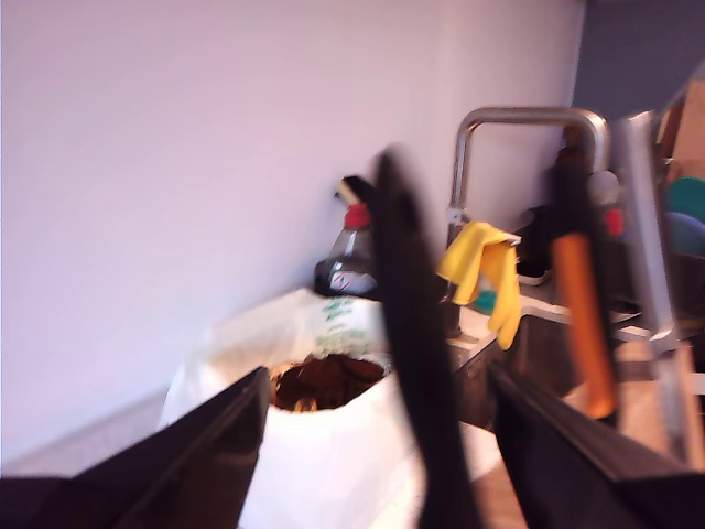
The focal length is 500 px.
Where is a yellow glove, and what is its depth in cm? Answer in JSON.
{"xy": [485, 270], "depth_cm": 75.8}
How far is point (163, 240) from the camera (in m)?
0.508
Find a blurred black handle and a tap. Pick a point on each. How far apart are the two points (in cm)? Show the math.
Blurred black handle: at (413, 365), depth ~ 13.8 cm
Tap: at (518, 115), depth ~ 71.6 cm
Offset in the image plane ~ 32.6 cm
Depth offset = 71.6 - 13.8 = 57.8 cm
Total distance = sqrt(offset in the image plane**2 + depth offset**2) = sqrt(32.6**2 + 57.8**2) = 66.4 cm
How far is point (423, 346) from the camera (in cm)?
13.7
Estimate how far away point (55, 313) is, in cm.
44.0
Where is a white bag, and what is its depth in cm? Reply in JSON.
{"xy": [321, 442], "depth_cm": 38.0}
